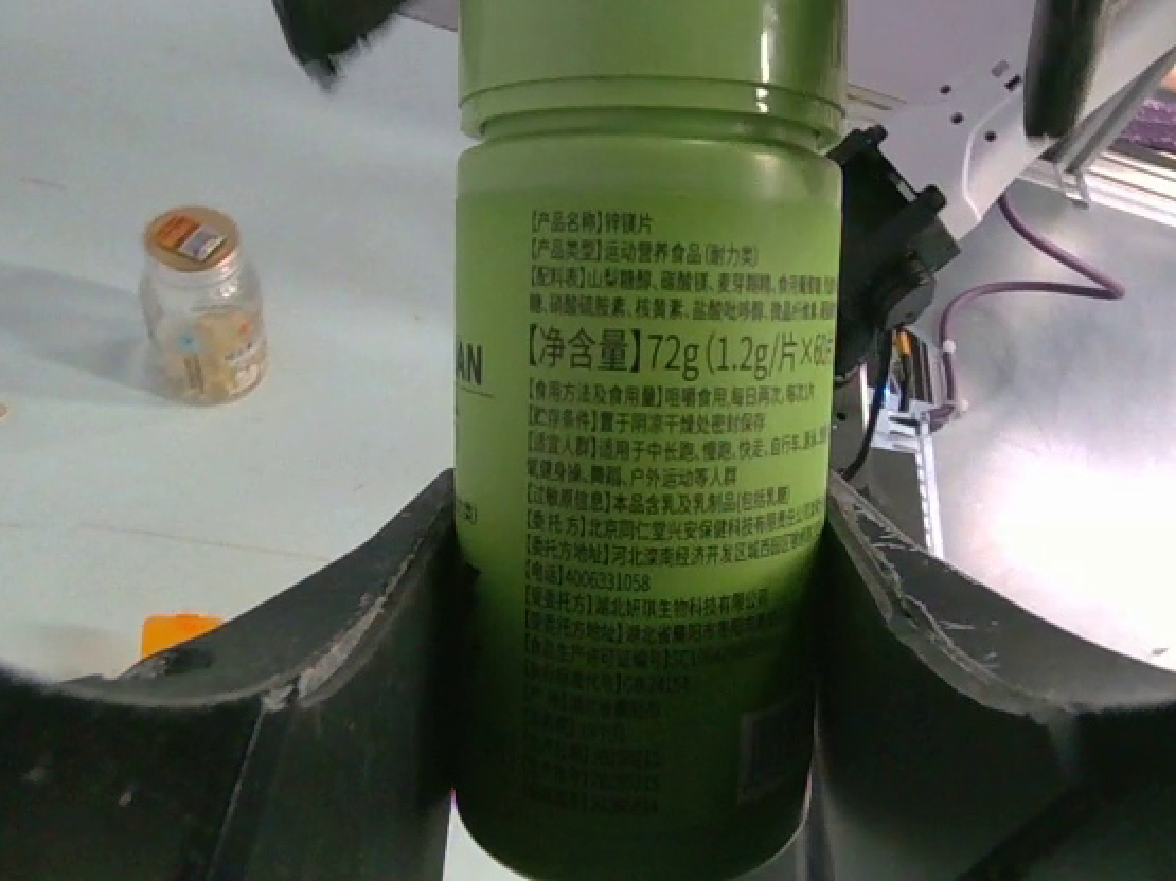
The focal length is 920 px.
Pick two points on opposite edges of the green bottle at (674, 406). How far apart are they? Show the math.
Real span ≈ 4.6 cm
Opposite edges: (454, 404), (829, 408)
Span in the image = √((829 − 454)² + (408 − 404)²) = 375 px
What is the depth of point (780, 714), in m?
0.11
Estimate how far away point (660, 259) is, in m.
0.10
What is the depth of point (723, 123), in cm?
9.9
